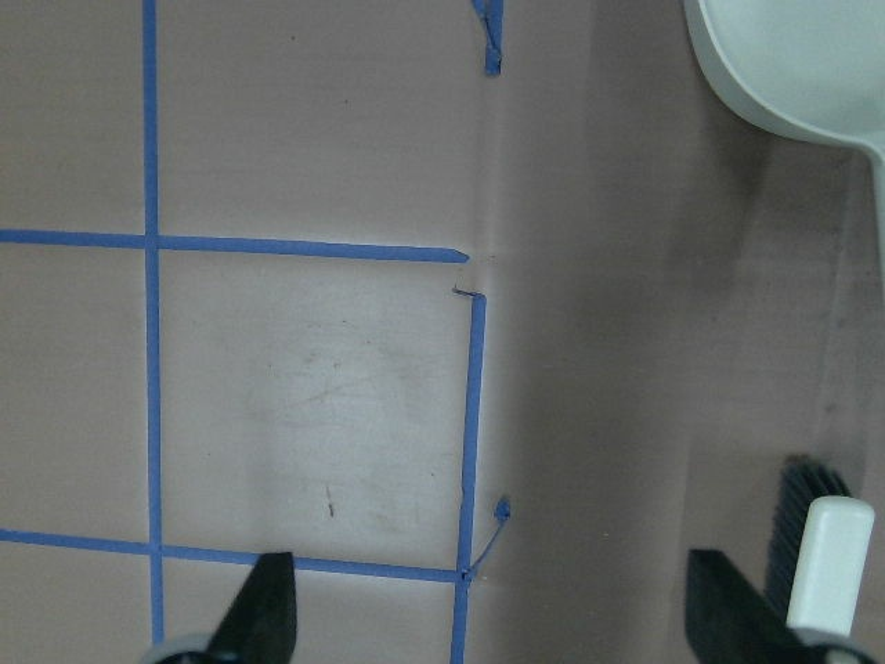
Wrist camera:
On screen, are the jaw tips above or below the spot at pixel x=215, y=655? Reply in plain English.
In the shot, the jaw tips are above the spot at pixel x=215, y=655.

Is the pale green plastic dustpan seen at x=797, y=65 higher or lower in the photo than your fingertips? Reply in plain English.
In the photo, the pale green plastic dustpan seen at x=797, y=65 appears higher than the fingertips.

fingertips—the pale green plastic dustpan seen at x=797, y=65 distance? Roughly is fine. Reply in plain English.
Something like 403 millimeters.

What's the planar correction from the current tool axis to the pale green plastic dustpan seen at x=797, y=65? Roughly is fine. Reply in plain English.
Move the gripper 212 millimeters right and 201 millimeters up.

